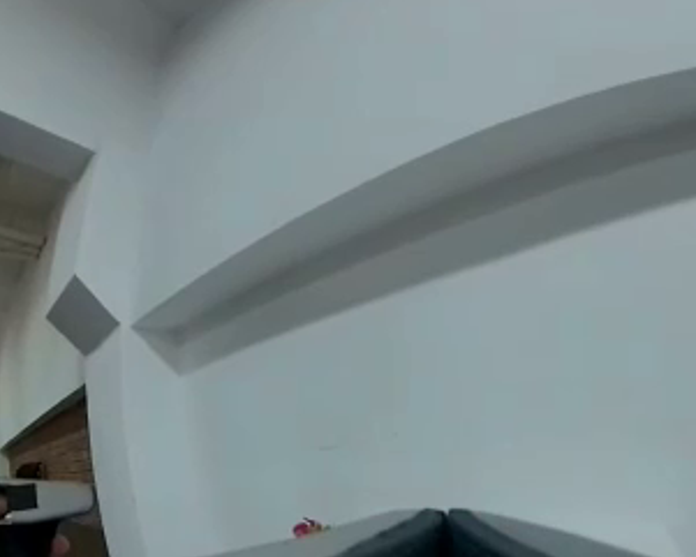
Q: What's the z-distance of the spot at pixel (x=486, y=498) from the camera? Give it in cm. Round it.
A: 52
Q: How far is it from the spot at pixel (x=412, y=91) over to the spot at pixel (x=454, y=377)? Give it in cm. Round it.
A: 58
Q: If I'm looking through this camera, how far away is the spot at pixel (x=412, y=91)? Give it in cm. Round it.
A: 67
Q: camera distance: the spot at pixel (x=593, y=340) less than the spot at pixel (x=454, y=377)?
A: yes
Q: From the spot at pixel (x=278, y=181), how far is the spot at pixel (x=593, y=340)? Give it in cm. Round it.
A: 73
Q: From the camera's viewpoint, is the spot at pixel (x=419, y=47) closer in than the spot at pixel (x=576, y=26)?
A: no
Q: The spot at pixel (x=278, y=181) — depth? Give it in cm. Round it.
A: 82
